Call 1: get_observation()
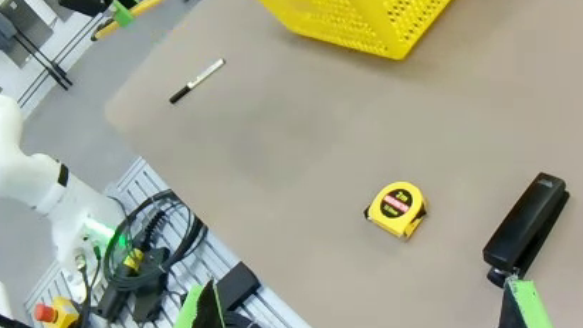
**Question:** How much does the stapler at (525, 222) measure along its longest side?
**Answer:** 12.1 cm

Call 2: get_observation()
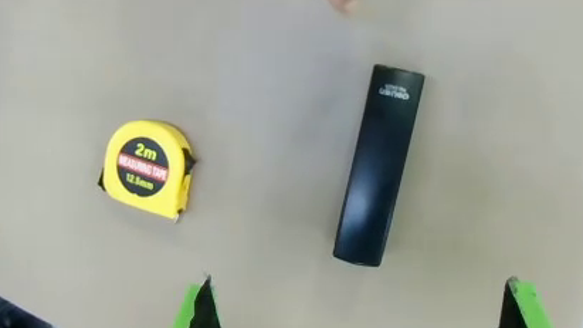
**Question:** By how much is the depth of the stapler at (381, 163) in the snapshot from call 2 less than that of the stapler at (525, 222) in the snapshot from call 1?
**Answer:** 18.3 cm

